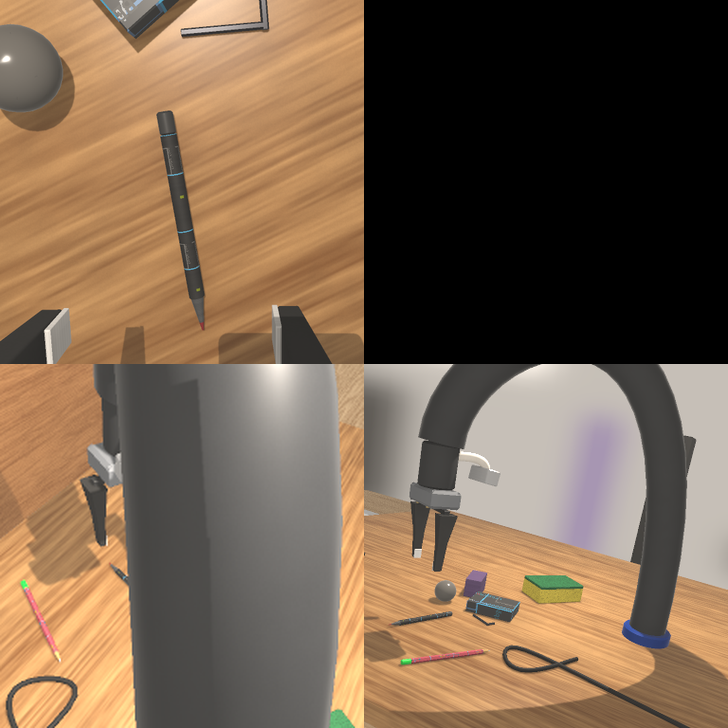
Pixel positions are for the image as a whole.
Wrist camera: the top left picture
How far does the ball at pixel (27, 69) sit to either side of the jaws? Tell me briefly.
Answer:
Looks like 7.0 cm to the left.
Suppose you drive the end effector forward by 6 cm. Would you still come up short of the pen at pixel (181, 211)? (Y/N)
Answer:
Y
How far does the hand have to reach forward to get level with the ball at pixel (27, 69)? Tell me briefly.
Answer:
6.5 cm in the pointing direction.
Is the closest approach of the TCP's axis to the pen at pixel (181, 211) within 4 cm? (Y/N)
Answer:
Y
